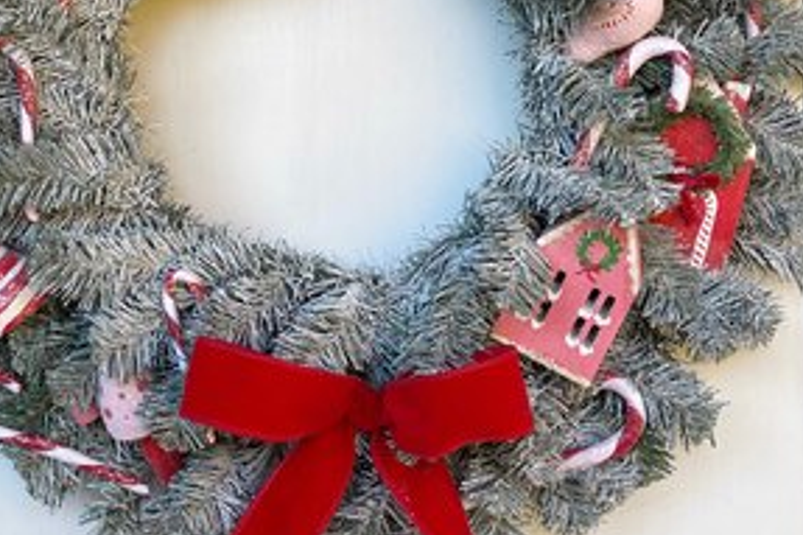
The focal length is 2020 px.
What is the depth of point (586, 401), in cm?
115.9
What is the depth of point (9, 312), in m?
1.125
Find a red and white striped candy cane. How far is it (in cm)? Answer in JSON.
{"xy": [26, 435], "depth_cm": 115.3}
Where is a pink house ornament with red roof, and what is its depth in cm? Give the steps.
Location: (577, 298)
Opposite edges: (544, 365), (616, 222)
Size in the image = sqrt((616 - 544)^2 + (365 - 222)^2) = 160 px
Actual size ≈ 8.9 cm
Distance from the camera = focal length * actual size / size in the image = 2020 * 8.9 / 160 = 112.4 cm
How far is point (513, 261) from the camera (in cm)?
110.5
